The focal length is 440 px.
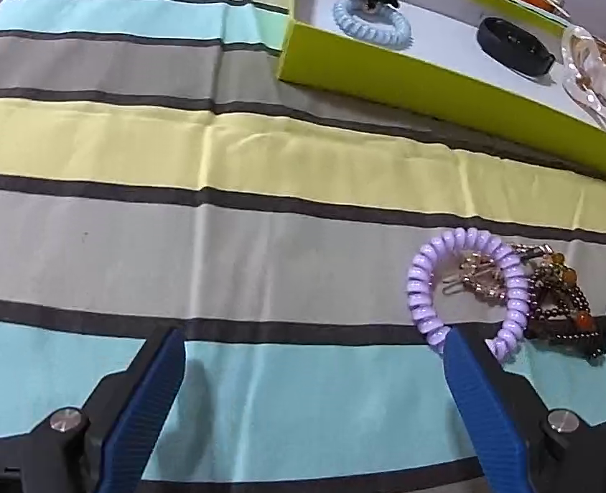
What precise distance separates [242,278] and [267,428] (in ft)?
0.17

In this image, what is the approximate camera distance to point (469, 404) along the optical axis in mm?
96

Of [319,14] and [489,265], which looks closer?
[489,265]

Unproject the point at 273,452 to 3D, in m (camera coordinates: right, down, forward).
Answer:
(-0.009, 0.062, 0.122)

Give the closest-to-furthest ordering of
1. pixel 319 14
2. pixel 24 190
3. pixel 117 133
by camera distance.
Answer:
pixel 24 190 → pixel 117 133 → pixel 319 14

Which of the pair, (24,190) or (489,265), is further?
(489,265)

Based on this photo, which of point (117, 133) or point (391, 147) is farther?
point (391, 147)

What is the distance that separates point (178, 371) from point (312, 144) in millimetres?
120

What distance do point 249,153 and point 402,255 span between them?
0.07m

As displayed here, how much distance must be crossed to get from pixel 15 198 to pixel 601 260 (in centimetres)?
28.3

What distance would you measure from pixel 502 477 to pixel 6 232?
16.7cm

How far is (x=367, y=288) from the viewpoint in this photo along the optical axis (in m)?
0.16

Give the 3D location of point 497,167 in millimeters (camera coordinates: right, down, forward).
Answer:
(105, -42, 219)

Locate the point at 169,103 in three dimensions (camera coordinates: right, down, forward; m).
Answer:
(-0.061, -0.064, 0.186)

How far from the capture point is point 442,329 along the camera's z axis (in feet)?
0.50

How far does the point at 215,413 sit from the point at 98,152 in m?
0.11

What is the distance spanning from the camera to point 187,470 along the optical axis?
113mm

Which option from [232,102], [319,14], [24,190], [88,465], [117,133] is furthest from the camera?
[319,14]

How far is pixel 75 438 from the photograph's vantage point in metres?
0.07

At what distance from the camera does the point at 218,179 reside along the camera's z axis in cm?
17.0

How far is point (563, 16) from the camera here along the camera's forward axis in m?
1.01

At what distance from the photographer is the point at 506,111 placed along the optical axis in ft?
0.70

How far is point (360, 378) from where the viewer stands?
142 millimetres
